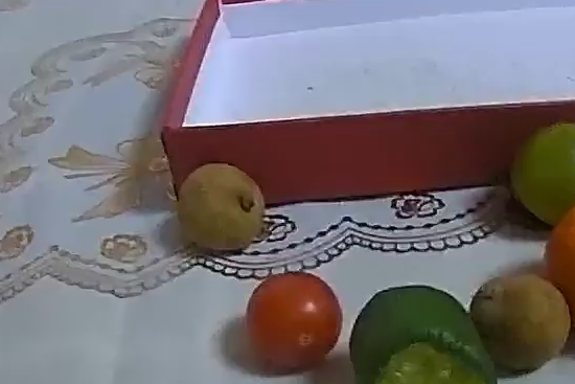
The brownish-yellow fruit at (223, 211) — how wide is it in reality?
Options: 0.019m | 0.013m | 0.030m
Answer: 0.030m
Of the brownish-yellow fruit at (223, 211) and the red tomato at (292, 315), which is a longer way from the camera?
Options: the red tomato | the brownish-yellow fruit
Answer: the brownish-yellow fruit
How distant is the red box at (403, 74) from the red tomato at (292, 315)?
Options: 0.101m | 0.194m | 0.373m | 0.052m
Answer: 0.194m
